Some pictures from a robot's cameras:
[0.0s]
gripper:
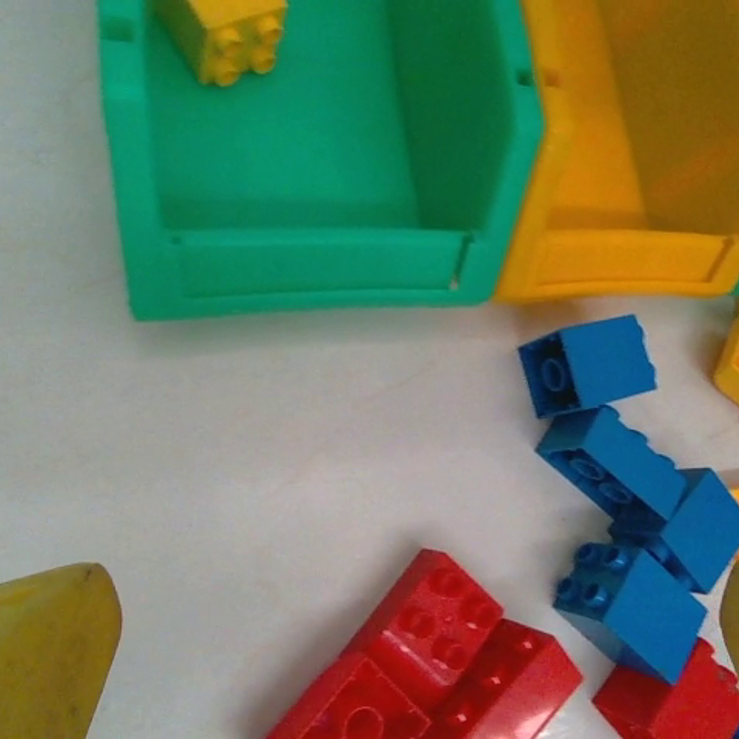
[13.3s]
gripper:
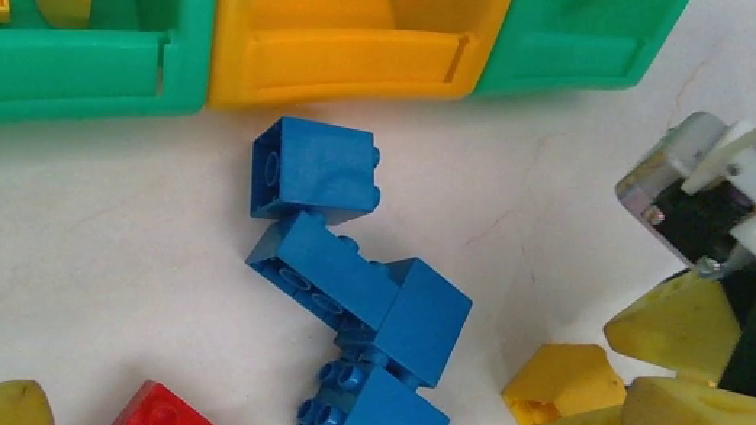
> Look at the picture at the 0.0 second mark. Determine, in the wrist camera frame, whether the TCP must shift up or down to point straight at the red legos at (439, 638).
Down in the wrist-cam view.
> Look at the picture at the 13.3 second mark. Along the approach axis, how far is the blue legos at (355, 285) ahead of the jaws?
Roughly 101mm ahead of the tips.
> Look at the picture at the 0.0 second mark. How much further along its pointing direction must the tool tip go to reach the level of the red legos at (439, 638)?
73mm or so.
